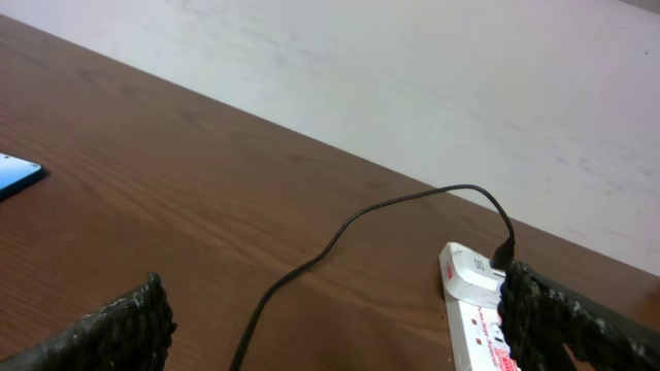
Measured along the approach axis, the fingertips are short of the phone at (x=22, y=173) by 0.217 metres.
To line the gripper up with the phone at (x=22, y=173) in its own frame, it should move 0.292 metres to the left and 0.051 metres down.
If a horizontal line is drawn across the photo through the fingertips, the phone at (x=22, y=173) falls above it.
